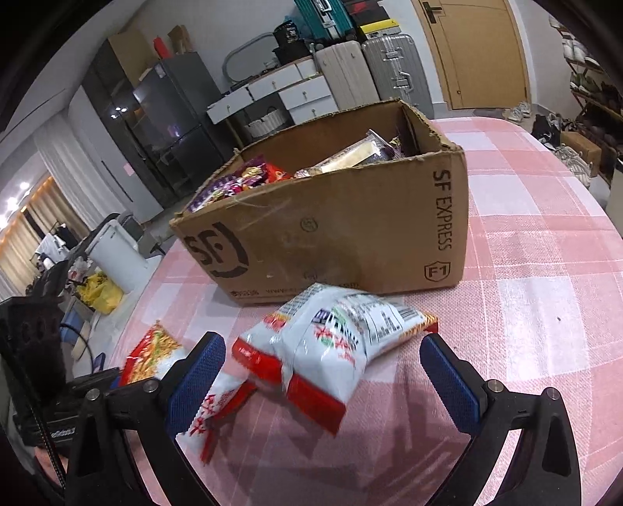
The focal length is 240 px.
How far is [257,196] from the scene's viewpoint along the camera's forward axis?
0.394 feet

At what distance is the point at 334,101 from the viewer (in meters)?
1.608

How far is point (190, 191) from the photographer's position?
2487 mm

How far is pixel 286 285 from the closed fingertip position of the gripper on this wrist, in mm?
63

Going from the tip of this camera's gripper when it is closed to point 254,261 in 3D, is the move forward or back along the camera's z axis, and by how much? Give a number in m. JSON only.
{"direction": "forward", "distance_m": 0.036}

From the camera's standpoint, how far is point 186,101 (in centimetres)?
152.1

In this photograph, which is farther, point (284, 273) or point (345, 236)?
point (284, 273)

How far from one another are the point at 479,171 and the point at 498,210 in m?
0.085

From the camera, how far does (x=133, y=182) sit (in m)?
2.425

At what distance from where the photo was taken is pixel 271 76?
1.458 metres

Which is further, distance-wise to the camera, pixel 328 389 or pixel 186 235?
pixel 186 235

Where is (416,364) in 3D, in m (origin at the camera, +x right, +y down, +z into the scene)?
(0.059, 0.060, 0.134)

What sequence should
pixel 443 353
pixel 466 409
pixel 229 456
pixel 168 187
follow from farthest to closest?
pixel 168 187 > pixel 229 456 > pixel 443 353 > pixel 466 409

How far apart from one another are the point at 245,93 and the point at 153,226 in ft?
7.590

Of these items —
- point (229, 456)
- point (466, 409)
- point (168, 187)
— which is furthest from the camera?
point (168, 187)

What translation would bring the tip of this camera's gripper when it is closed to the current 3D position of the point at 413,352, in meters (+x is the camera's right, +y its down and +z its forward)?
(0.058, 0.017, 0.011)

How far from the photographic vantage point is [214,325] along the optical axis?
8.78 inches

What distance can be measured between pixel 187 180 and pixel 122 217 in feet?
3.398

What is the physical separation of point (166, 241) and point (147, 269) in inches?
62.24

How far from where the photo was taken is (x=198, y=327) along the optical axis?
0.230 metres

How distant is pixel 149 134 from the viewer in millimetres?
1833

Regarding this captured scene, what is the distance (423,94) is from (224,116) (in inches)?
66.39

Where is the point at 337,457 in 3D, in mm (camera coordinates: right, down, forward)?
(9, 113, 110)

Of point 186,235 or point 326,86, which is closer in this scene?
point 186,235

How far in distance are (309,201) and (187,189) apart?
117.72 inches

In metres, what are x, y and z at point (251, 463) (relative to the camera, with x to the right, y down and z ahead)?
(-0.049, 0.135, 0.120)

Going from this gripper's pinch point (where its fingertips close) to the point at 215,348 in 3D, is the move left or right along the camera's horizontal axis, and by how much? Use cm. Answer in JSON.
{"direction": "left", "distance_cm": 4.9}
